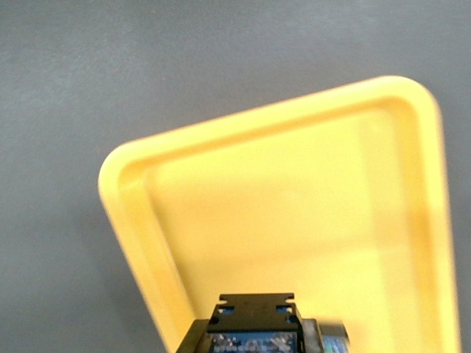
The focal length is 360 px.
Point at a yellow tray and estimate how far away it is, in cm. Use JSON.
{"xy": [311, 197], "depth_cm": 30.4}
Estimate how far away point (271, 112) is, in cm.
26.4
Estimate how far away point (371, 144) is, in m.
0.29
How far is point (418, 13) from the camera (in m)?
0.26
